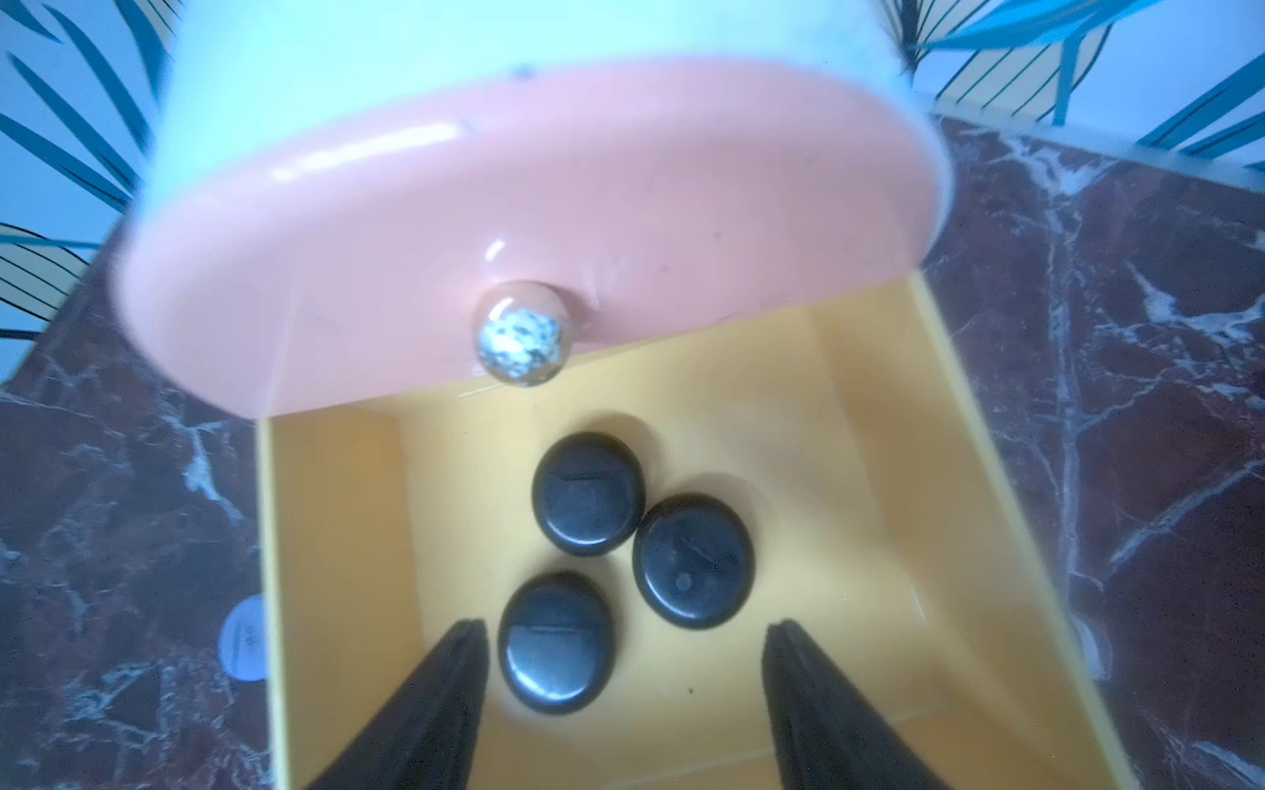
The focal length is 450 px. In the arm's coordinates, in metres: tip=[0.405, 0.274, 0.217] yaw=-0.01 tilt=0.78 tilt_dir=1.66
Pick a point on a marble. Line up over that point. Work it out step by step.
Marble: at (1096, 264)
Spot straight below the gripper: (644, 598)
Gap right in the image ≈ 0.295 m
Gap up in the image ≈ 0.185 m
Image right, in the arm's axes = (cos(yaw), sin(yaw)) = (cos(-0.01), sin(-0.01)) = (1.000, -0.010)
Image up, in the arm's axes = (-sin(yaw), cos(yaw)) = (0.010, 1.000)
Move = gap right · image right + gap up · image up = 0.295 · (1.000, -0.010) + 0.185 · (0.010, 1.000) = (0.297, 0.182) m
New position = tip + move = (0.405, 0.274) + (0.297, 0.182) = (0.702, 0.456) m
Distance to move = √(0.297² + 0.182²) = 0.348 m
Already lined up (within 0.02 m)? 0.348 ≥ 0.02, so no
